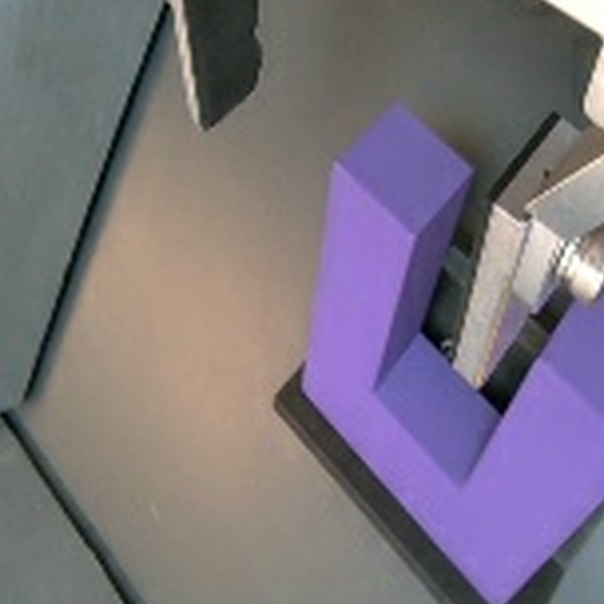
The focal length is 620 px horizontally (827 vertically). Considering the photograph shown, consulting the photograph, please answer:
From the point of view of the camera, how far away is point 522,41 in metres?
0.244

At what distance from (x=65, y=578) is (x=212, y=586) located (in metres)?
0.091

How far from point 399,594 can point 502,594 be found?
6.8 centimetres

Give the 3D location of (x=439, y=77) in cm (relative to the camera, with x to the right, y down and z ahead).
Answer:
(5.7, -7.0, 25.9)

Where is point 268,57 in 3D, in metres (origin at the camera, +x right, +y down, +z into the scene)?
(-0.016, -0.086, 0.296)

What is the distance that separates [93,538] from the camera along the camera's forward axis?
36.3cm

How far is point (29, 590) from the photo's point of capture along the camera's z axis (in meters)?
0.344

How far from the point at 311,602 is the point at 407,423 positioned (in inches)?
4.55

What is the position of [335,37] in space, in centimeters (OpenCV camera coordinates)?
(1.5, -8.9, 28.0)

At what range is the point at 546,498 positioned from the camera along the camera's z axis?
0.583 ft

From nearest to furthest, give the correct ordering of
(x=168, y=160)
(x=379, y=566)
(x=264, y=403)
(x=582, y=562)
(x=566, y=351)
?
(x=566, y=351) → (x=582, y=562) → (x=379, y=566) → (x=264, y=403) → (x=168, y=160)

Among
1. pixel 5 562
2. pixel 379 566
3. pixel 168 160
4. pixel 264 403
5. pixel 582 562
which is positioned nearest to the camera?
pixel 582 562

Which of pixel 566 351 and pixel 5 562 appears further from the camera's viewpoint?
pixel 5 562

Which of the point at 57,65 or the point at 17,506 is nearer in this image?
the point at 57,65

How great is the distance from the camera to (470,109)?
0.833ft

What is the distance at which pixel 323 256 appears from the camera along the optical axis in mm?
205

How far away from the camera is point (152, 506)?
1.116 ft

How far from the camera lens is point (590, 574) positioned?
0.783 ft

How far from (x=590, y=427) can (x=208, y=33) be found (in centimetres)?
11.7

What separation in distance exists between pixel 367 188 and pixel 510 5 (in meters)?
0.113

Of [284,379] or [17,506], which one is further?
[17,506]

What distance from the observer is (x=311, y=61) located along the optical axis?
28.6cm

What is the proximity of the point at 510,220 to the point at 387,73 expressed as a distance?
0.170 metres
